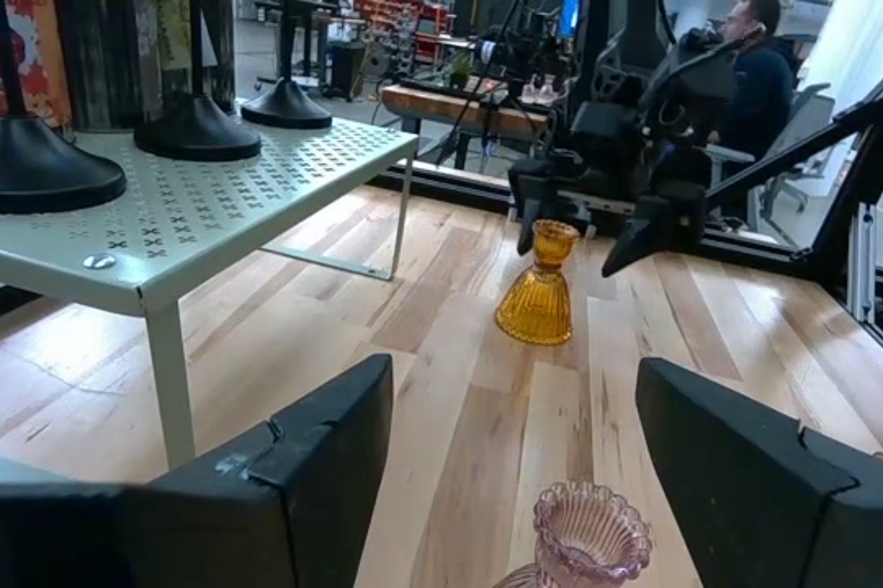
Input: What is the depth gap between the gripper fingertips and the black candle stick holder at pixel column 282, row 108, along the approach direction only (cm)?
Output: 34.7 centimeters
Input: lateral offset of the black candle stick holder at pixel column 282, row 108 from the gripper fingers (cm)?
Output: 16.3 centimeters left
